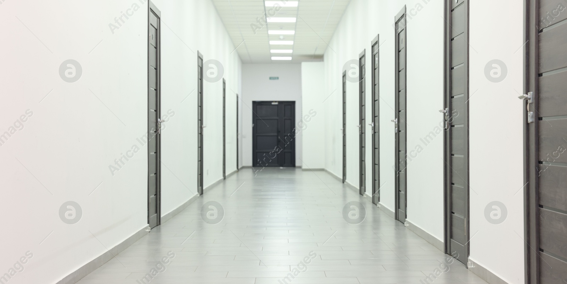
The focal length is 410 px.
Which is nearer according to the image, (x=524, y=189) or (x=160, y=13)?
(x=524, y=189)

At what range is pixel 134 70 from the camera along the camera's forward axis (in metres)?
4.09

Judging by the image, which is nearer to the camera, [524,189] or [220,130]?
[524,189]

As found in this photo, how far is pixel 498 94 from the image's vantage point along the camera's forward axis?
2639mm

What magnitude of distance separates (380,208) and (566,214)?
13.3 feet

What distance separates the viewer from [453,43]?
3457 mm

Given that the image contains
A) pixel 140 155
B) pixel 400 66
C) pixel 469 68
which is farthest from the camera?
pixel 400 66

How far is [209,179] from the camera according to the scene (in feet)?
27.7

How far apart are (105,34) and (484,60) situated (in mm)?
2955

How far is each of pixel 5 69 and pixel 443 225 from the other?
3.39 m

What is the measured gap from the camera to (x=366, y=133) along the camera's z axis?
23.4 feet

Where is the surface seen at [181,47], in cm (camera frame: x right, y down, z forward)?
(-153, -142, 611)

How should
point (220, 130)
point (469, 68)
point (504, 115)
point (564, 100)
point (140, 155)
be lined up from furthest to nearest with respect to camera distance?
point (220, 130) > point (140, 155) > point (469, 68) > point (504, 115) > point (564, 100)

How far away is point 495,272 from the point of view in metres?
2.68

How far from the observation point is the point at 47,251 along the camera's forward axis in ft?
8.09

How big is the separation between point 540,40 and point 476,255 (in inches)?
61.8

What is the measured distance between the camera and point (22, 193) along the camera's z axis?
2.25 meters

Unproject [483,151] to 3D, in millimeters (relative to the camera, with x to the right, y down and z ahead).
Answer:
(1395, 65, 2852)

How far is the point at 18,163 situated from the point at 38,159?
7.2 inches

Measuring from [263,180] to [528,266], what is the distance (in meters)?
8.55

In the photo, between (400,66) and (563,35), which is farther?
(400,66)

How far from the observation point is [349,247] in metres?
3.75

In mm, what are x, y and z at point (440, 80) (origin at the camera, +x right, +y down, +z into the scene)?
(1402, -550, 3656)
